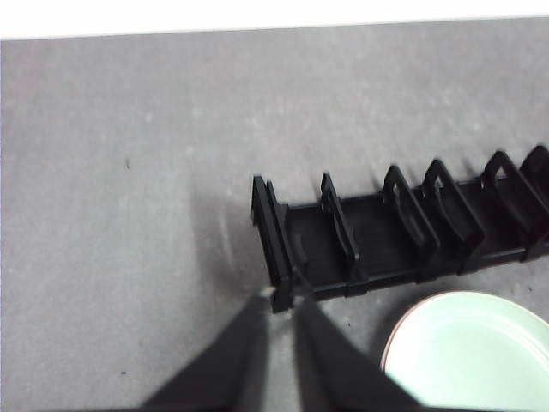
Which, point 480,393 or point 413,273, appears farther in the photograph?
point 413,273

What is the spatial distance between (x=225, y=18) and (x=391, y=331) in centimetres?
55.2

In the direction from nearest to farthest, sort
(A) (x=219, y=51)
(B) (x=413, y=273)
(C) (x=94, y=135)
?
(B) (x=413, y=273) < (C) (x=94, y=135) < (A) (x=219, y=51)

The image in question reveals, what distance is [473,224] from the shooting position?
397 mm

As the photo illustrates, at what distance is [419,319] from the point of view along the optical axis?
1.281 feet

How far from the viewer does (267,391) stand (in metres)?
0.354

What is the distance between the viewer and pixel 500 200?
0.477 meters

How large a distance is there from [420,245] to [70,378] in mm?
358

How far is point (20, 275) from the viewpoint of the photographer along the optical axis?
1.299ft

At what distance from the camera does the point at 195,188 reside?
477 mm

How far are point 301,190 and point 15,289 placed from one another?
0.324 m

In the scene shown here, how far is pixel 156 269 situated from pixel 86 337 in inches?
3.47

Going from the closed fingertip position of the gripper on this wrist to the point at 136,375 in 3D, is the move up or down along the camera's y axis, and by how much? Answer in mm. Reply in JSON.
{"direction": "down", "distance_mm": 123}

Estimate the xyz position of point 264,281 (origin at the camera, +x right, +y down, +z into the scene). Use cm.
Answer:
(-1.7, 8.1, 41.5)

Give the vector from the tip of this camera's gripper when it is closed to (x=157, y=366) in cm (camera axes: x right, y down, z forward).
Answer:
(-11.4, 11.7, 23.5)

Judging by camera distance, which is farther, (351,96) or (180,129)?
(351,96)

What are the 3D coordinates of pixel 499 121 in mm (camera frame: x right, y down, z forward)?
(333, -130, 597)

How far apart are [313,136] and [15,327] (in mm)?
406

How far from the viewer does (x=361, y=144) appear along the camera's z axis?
54.5 cm

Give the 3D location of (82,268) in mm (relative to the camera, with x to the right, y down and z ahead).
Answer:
(-206, 64, 406)

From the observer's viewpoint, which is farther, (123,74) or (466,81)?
(466,81)

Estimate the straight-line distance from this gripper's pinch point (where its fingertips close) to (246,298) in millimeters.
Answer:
289

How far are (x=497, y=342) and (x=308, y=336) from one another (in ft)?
1.270

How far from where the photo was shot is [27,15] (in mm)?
582

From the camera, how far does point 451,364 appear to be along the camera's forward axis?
381 millimetres

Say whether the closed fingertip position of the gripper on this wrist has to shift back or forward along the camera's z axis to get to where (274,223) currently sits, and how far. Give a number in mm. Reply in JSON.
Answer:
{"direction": "forward", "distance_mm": 245}

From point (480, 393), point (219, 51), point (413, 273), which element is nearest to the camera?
point (480, 393)
